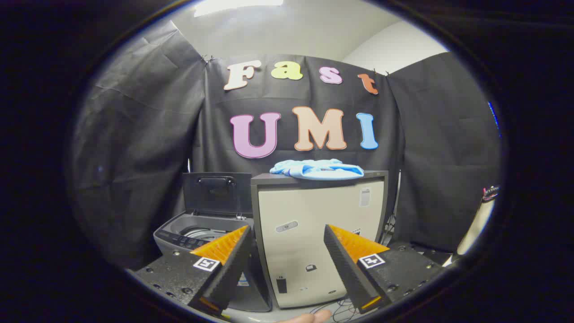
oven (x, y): not in frame
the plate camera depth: plate not found
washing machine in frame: yes
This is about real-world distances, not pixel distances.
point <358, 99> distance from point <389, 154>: 52 centimetres
